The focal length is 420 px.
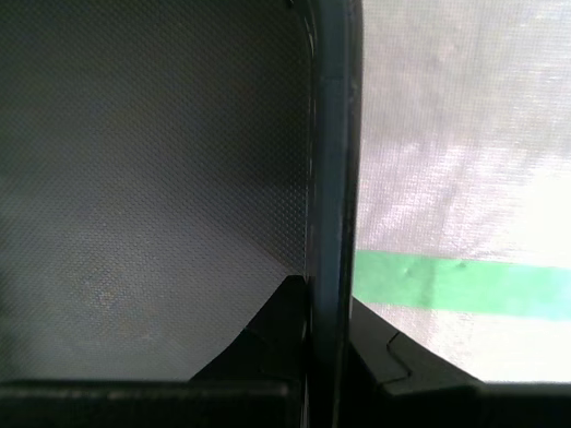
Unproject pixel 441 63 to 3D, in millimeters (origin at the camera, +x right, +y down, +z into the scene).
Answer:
(45, -43, 123)

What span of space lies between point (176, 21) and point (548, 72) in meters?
0.107

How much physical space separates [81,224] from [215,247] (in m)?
0.048

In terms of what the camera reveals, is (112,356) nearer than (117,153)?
No

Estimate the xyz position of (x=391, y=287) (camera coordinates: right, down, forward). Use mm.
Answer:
(36, 25, 145)

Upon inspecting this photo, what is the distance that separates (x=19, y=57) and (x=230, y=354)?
0.121 m

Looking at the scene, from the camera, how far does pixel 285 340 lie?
0.228 feet

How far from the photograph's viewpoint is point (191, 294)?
146 millimetres

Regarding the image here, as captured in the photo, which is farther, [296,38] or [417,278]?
[417,278]

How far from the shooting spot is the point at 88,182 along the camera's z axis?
0.138m

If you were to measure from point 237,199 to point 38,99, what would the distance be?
7.1 cm

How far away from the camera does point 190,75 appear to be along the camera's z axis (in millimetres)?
124

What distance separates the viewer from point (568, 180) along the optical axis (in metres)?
0.128

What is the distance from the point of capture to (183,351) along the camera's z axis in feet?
0.505

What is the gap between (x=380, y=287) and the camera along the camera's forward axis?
0.478ft

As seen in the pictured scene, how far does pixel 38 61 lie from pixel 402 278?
13.7cm

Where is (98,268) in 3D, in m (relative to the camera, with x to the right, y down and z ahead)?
(-0.067, 0.019, 0.148)

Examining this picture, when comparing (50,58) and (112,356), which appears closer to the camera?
(50,58)

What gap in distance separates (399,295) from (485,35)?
0.084 m

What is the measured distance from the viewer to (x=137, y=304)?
0.493 feet

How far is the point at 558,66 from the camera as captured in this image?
0.392 feet
